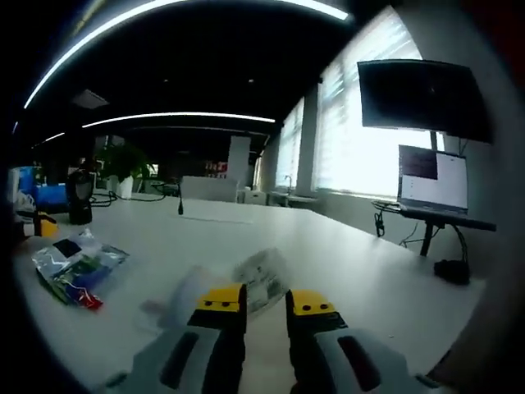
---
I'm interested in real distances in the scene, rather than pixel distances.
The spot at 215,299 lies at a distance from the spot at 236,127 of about 4.939 m.
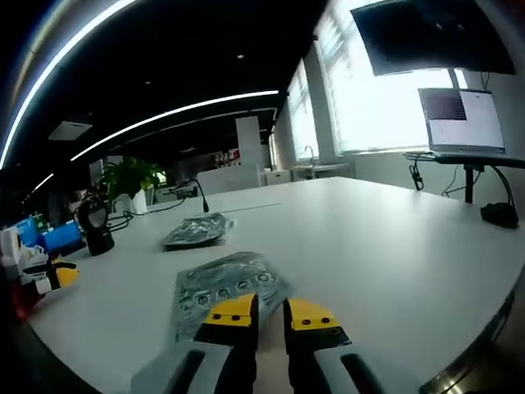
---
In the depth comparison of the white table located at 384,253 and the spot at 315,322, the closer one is the spot at 315,322.
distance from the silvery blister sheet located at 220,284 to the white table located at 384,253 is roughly 0.198 m
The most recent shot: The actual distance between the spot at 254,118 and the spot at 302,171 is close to 3.470 m.
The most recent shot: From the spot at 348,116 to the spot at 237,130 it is 3.856 m.
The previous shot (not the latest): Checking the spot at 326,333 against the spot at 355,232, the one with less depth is the spot at 326,333.
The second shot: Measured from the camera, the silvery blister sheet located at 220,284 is 0.180 m away.
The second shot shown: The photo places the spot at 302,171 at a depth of 2.352 m.
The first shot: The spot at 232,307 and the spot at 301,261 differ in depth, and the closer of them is the spot at 232,307.
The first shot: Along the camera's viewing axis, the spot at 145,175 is 0.810 m out.
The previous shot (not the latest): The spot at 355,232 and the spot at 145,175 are 1.098 m apart.
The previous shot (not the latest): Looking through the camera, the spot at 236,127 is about 4.432 m away.
